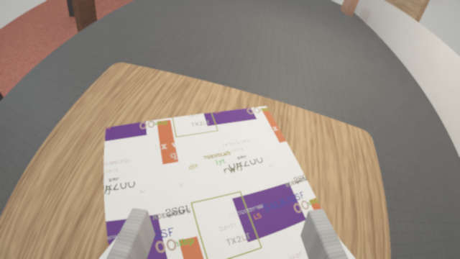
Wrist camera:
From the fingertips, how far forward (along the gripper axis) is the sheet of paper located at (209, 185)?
9.2 cm.
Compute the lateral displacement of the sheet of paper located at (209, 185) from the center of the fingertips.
Left by 1.8 cm.
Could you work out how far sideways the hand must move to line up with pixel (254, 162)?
Right by 2.8 cm.
